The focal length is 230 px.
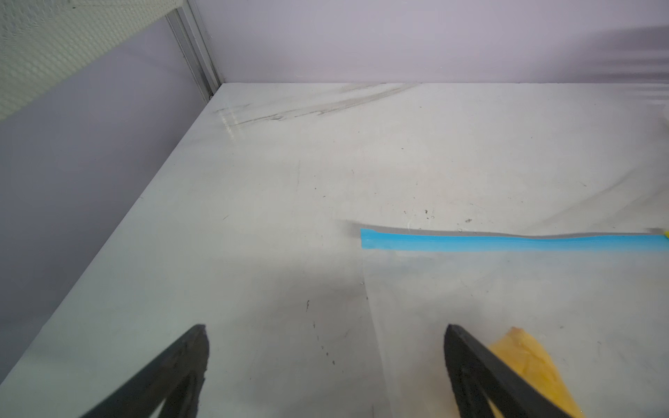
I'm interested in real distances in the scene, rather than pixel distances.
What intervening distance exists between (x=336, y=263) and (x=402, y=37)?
0.319 meters

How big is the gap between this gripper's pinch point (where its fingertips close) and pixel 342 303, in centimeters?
8.2

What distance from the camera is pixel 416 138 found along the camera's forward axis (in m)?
0.274

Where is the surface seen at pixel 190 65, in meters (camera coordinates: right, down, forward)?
(-0.213, -0.203, 0.363)

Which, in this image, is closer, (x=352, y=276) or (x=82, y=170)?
(x=352, y=276)

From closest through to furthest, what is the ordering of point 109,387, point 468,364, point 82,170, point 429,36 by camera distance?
point 468,364 < point 109,387 < point 82,170 < point 429,36

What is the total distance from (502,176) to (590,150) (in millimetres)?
102

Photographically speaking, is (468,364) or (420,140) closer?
(468,364)

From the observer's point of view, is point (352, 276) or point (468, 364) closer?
point (468, 364)

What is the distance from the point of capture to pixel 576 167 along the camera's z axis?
0.229 m

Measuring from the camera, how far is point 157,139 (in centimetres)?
29.7

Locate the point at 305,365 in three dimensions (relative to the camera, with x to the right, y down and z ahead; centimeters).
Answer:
(-1.5, 9.8, 15.4)

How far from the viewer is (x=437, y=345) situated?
6.06 inches

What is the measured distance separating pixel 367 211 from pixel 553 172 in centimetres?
18.6

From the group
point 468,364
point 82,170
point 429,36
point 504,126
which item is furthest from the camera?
point 429,36

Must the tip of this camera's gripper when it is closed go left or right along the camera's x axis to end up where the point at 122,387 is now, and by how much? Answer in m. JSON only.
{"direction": "left", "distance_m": 0.056}

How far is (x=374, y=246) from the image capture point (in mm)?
197

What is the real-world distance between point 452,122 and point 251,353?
304mm

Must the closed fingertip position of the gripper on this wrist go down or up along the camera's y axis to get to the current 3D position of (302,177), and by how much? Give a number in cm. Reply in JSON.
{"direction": "up", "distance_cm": 7.8}

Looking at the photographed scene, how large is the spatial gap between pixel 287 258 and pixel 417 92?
11.12 inches

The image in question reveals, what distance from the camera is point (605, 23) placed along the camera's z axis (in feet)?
0.955

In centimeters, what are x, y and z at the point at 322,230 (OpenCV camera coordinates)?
(-0.5, 2.1, 21.1)

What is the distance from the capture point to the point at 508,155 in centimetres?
24.6

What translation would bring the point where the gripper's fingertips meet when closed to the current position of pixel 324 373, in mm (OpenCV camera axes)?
(-2, 50, 56)

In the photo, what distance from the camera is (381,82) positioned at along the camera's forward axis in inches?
15.05

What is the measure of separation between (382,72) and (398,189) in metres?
0.231

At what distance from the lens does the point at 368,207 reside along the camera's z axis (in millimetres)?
222
